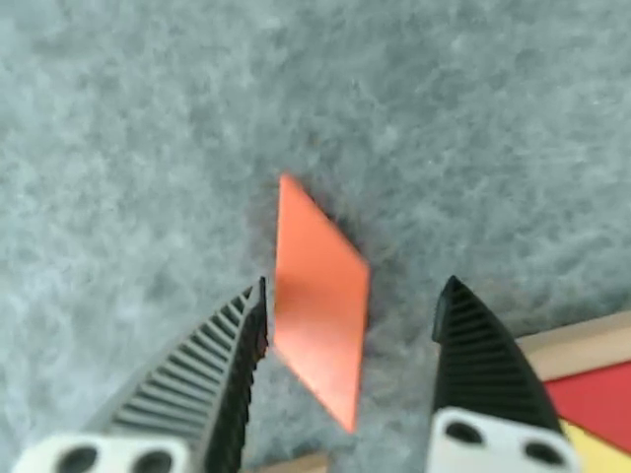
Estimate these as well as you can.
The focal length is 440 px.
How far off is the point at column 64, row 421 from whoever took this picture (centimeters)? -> Around 13.8 centimeters.
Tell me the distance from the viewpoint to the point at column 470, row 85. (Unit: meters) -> Close to 0.118 meters.
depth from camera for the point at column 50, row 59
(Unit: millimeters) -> I'd estimate 118 millimeters.
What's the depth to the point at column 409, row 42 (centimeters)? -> Roughly 11.6 centimeters.
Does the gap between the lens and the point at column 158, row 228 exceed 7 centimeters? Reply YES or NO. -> YES.
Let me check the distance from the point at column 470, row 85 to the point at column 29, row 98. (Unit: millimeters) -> About 118 millimeters apart.
